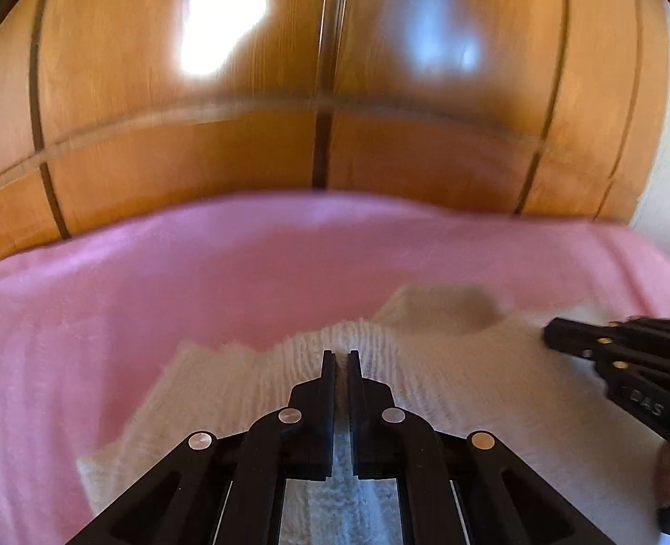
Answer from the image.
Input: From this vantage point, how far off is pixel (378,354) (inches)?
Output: Estimated at 6.6 inches.
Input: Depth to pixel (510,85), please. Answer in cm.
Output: Around 33.7 centimeters.
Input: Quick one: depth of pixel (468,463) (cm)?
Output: About 5.9 centimeters.
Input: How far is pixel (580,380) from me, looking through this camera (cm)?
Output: Estimated at 16.4 centimeters.
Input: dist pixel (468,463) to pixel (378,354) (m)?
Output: Somewhere around 0.108 meters.
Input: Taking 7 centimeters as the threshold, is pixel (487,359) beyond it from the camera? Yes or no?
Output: Yes
